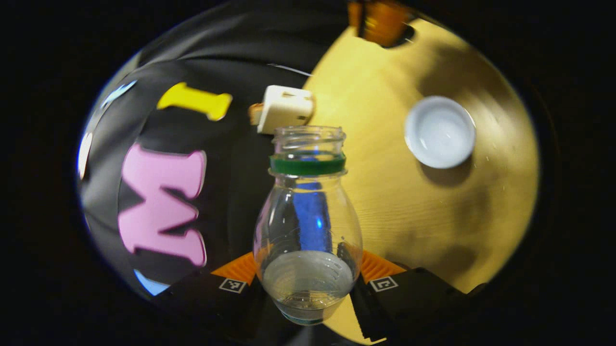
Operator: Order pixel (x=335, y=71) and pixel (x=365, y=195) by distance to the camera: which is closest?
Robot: pixel (x=365, y=195)
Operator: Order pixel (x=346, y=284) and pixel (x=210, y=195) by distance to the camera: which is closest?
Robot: pixel (x=346, y=284)
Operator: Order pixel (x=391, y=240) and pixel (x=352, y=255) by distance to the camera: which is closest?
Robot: pixel (x=352, y=255)
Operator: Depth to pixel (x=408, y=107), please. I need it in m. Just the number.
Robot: 0.168
